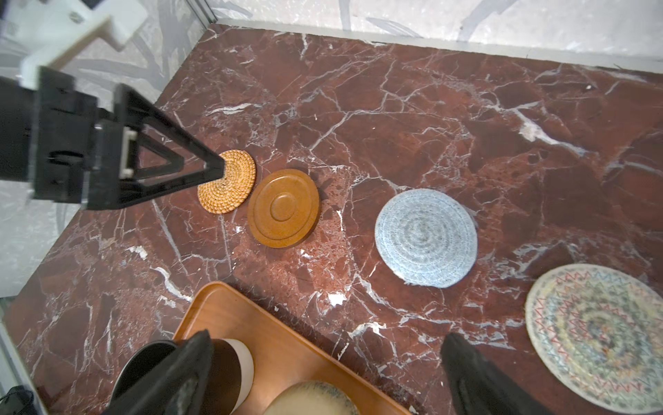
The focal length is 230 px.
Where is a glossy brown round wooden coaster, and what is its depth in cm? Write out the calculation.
Pixel: (284, 202)
Edges: (284, 169), (284, 247)
Size in the image = 247 - 169 = 78 px
Real size ≈ 10.6 cm
Depth = focal length · real size / size in the image = 230 · 10.6 / 78 = 31.3 cm
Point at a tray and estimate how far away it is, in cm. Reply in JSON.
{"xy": [288, 360], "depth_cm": 26.6}
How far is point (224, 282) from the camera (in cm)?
32.6
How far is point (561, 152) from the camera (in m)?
0.258
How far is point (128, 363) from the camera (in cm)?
20.8
